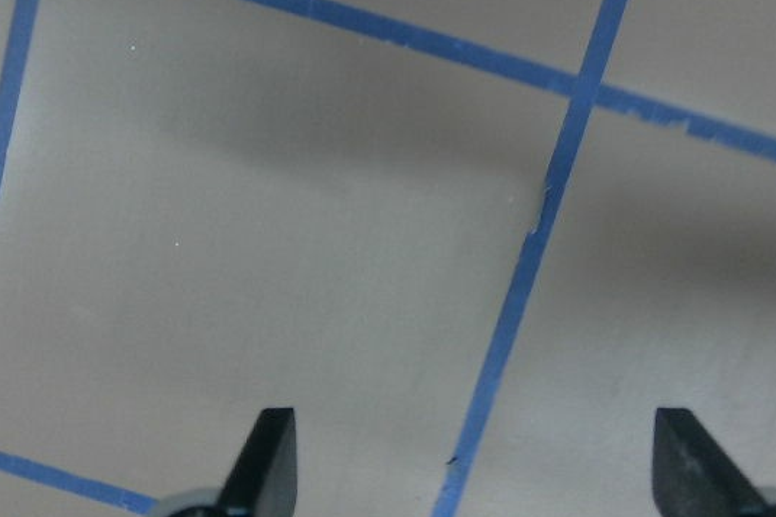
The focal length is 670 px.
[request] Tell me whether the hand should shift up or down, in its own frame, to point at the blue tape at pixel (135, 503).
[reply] down
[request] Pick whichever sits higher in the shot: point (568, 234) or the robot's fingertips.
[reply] point (568, 234)
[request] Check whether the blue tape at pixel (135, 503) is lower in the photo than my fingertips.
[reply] yes
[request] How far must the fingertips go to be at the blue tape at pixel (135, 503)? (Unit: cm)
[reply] 24.5
